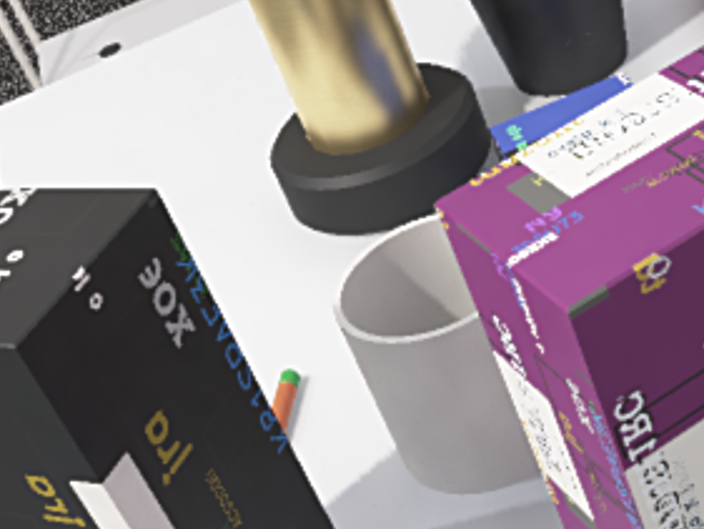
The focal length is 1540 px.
Q: Is it point (359, 297) or point (111, 452) that's closer to the camera?
A: From the camera's viewpoint, the closer of point (359, 297) and point (111, 452) is point (111, 452).
Q: Where along the depth axis is point (434, 26), counting from the camera (mm)?
A: The camera depth at point (434, 26) is 902 mm.
Q: Distance from camera: which is greater, point (685, 48) or point (537, 334)?
A: Of point (685, 48) and point (537, 334), the more remote from the camera is point (685, 48).
